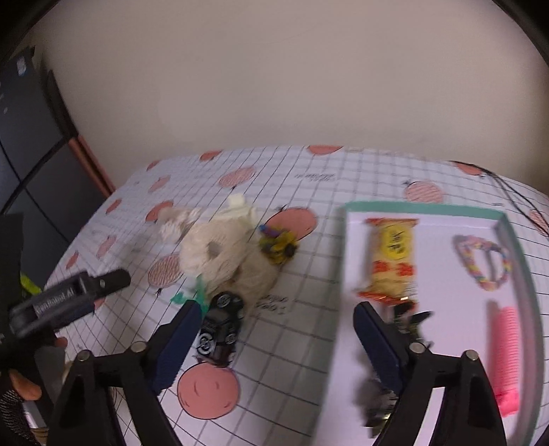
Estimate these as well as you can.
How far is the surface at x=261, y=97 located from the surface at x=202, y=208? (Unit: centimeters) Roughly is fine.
28 centimeters.

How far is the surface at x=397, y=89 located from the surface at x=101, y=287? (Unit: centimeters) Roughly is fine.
50 centimeters.

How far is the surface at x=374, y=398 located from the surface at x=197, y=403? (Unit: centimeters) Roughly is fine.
16 centimeters.

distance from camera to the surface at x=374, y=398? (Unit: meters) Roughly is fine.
0.12 meters.

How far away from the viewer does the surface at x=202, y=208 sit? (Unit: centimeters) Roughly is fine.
36 centimeters.

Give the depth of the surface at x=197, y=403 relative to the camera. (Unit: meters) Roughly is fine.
0.14 meters.

